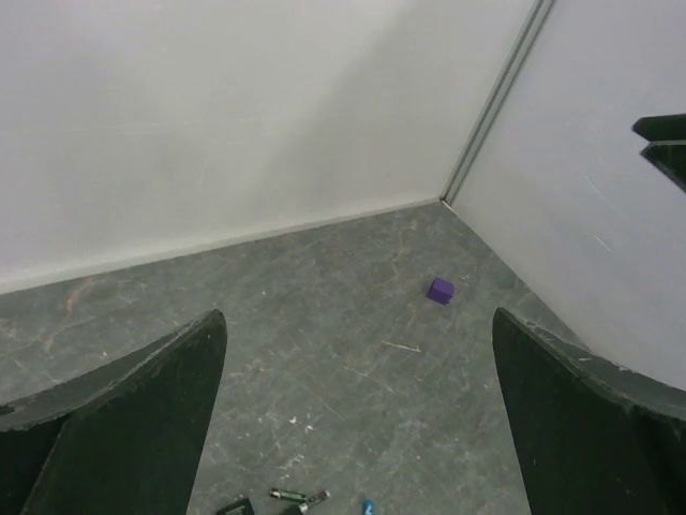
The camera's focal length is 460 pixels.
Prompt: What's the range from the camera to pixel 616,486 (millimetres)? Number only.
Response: 73

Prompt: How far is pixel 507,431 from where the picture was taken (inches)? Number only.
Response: 28.2

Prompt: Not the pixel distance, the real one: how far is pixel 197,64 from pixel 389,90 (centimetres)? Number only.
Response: 35.1

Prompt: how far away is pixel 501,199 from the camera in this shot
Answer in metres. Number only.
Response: 1.047

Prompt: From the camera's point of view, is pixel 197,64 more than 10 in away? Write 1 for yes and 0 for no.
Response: 1

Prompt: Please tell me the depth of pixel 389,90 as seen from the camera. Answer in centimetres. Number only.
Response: 83.8

